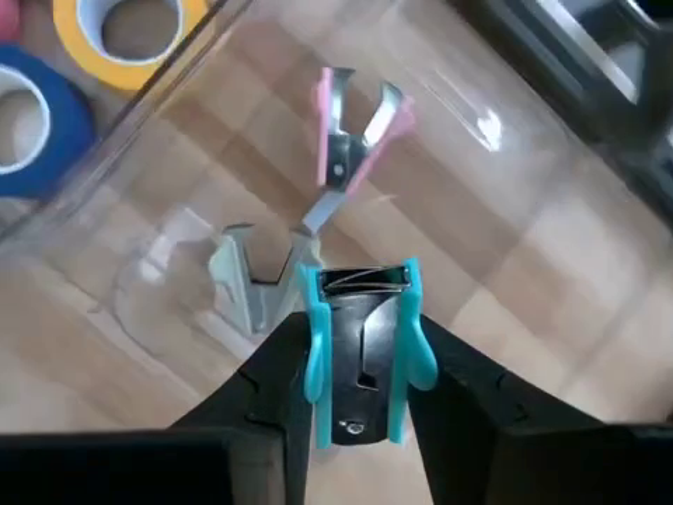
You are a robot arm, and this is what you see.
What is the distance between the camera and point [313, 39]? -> approximately 22.7 cm
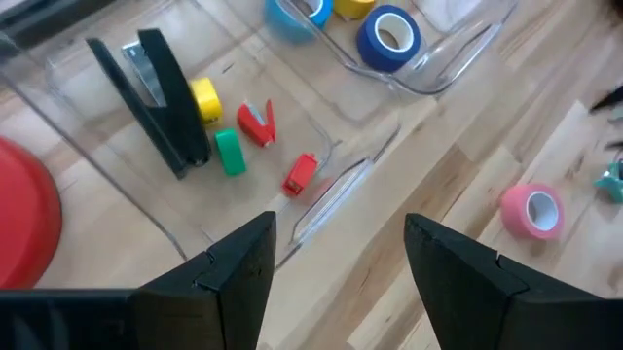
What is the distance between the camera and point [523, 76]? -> approximately 39.9 cm
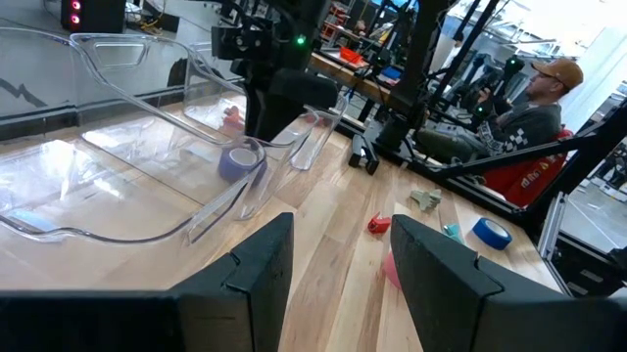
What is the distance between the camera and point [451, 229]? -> approximately 51.3 cm
